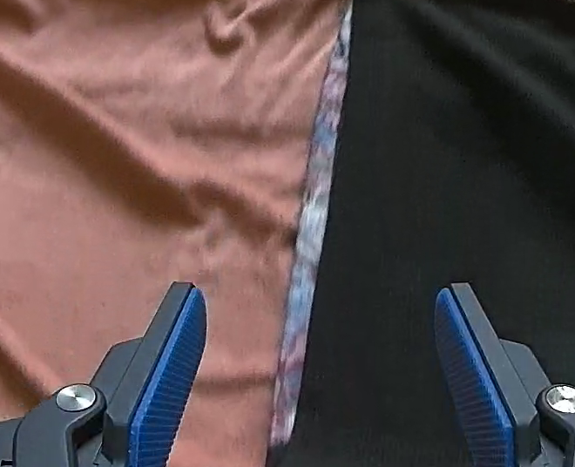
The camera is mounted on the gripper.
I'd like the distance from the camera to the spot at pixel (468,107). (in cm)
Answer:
26 centimeters.
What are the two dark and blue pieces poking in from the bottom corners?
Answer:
They look like the fingers of the robot's or hand-held gripper.
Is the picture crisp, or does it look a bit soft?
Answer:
The picture looks a bit soft, with little fine detail showing.
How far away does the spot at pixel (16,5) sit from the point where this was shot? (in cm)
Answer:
29 centimeters.
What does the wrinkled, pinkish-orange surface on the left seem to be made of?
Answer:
Soft fabric
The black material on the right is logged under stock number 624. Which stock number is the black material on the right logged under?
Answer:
It is logged under stock number 624.
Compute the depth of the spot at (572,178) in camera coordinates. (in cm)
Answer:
24 centimeters.
